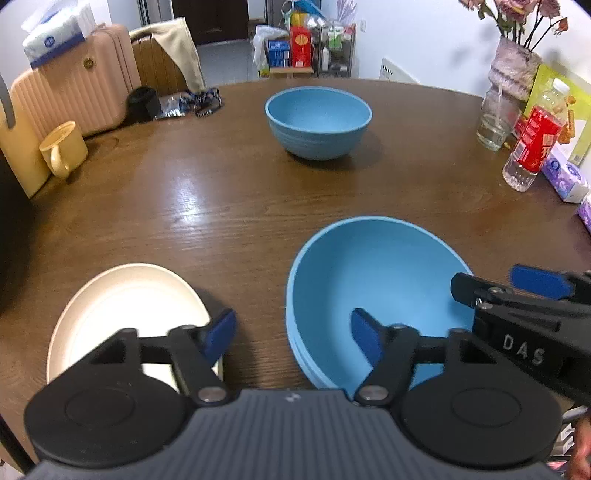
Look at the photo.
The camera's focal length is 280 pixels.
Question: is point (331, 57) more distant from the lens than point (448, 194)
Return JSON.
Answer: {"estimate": true}

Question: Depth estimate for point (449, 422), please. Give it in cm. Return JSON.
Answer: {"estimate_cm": 4.4}

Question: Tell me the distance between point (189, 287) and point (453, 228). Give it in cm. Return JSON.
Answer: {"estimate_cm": 32.1}

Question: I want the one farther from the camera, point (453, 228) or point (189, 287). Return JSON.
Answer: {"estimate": "point (453, 228)"}

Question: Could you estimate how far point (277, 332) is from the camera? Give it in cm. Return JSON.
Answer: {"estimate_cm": 24.8}

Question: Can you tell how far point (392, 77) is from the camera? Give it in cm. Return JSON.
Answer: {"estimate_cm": 123.3}

